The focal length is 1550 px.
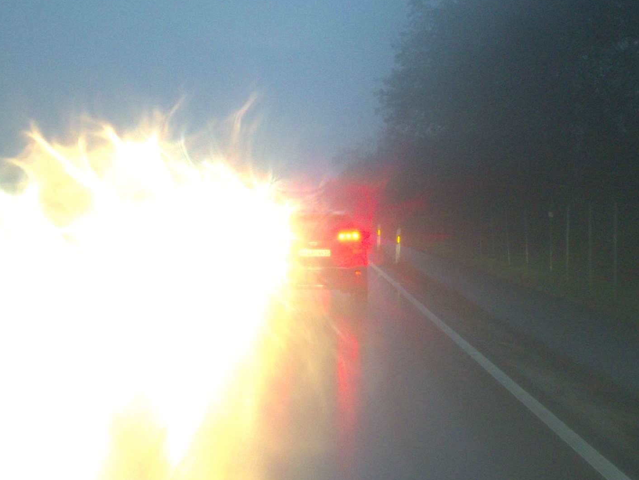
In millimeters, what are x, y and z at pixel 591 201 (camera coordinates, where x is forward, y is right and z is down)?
(46043, 8101, -1124)

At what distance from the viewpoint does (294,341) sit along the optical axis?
944 inches

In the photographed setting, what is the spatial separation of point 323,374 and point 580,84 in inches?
622

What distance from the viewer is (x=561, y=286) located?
35417 millimetres

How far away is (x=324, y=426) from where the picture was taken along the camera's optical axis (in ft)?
78.1

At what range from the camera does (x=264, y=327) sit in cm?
2385

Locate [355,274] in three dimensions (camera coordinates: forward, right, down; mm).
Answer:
(23894, 560, 533)

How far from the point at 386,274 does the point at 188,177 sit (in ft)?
50.5

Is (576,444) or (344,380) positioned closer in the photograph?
(576,444)

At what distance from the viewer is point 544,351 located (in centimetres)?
1648

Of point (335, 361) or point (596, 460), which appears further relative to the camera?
point (335, 361)

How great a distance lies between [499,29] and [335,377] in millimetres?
14606

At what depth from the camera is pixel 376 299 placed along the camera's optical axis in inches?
944

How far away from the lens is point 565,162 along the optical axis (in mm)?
50248

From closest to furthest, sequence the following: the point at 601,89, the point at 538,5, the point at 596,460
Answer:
the point at 596,460 < the point at 538,5 < the point at 601,89

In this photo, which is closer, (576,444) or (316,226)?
(576,444)

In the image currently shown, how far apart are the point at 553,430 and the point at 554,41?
20116 millimetres

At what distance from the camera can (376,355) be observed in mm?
23933

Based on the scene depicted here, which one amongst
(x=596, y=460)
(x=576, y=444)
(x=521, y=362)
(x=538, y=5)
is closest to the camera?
(x=596, y=460)

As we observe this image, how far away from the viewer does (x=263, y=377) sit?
2393 centimetres

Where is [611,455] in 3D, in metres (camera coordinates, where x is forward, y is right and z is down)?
(9.36, 1.76, 1.30)

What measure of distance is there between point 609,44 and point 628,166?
14107 millimetres

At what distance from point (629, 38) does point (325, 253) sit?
8.36 metres
